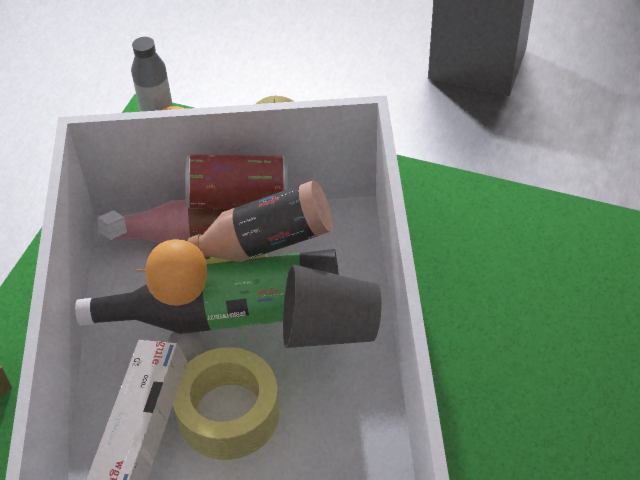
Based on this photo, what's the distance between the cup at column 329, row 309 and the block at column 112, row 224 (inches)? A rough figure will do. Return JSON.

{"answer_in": 14}

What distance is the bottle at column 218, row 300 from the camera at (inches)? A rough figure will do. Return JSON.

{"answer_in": 44}

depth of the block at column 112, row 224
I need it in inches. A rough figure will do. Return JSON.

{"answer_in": 49}

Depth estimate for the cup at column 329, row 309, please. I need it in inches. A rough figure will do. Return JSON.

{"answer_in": 41}

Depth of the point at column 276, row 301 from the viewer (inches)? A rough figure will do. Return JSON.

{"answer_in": 44}

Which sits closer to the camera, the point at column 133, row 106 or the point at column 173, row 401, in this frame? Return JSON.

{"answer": "point at column 173, row 401"}

